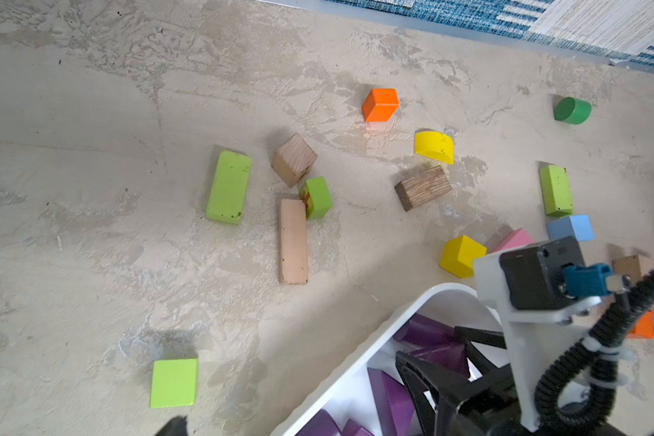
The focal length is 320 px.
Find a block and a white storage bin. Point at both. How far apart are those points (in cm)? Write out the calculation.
Block: pixel (232, 170), depth ≈ 28.7 cm
White storage bin: pixel (447, 302), depth ≈ 28.3 cm
Gap in the image plane ≈ 22.2 cm
Depth gap = 28.7 − 28.3 = 0.4 cm
Straight-line distance = √(gap in the image plane² + depth gap²) = √(22.2² + 0.4²) = 22.2 cm
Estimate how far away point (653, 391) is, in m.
0.38
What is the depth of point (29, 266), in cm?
24.2
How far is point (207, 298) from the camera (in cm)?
27.0
